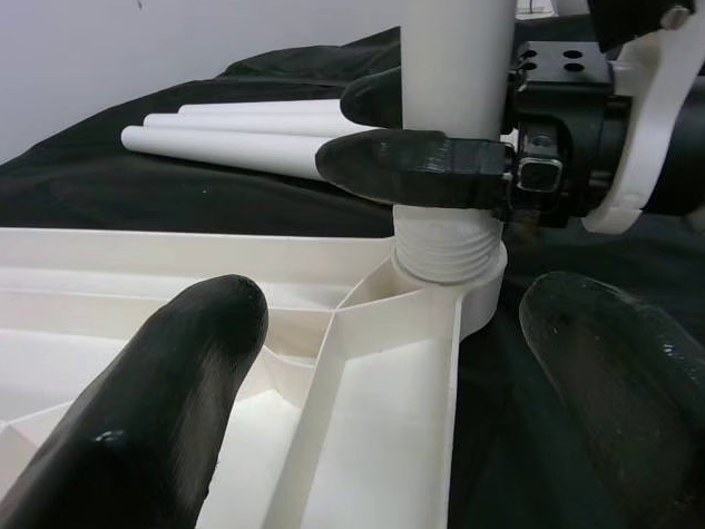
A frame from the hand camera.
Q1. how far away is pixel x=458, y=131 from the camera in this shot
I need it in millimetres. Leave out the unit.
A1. 151

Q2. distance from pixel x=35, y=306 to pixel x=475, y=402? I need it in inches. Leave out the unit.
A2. 9.4

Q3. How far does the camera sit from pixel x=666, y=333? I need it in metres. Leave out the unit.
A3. 0.067

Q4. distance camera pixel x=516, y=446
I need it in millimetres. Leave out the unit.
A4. 188

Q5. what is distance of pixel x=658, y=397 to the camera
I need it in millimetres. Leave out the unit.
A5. 61

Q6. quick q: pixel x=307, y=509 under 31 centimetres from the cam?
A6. yes

